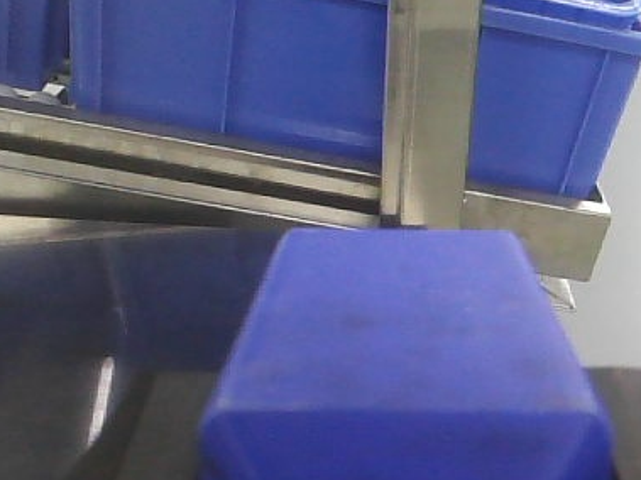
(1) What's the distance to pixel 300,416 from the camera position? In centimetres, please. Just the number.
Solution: 8.1
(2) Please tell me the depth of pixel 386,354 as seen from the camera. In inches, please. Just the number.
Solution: 3.5
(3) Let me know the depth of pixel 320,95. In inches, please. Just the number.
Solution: 26.6
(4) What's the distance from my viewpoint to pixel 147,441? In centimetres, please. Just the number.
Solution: 9.5
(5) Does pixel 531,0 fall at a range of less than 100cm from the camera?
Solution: Yep
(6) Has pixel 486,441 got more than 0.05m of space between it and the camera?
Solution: Yep
